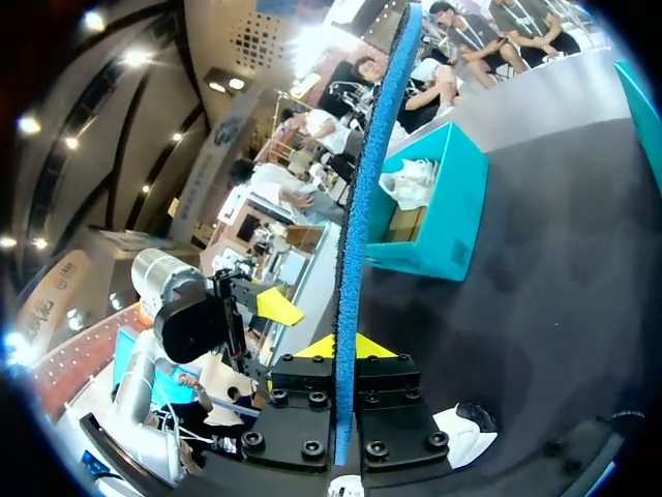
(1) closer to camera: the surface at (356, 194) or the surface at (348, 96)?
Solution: The surface at (356, 194)
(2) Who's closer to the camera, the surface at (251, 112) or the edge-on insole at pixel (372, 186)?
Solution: The edge-on insole at pixel (372, 186)
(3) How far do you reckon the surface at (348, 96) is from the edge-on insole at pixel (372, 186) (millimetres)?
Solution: 6528 millimetres
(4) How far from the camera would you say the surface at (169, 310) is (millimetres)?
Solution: 165 millimetres
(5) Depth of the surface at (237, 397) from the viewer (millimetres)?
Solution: 1990 millimetres
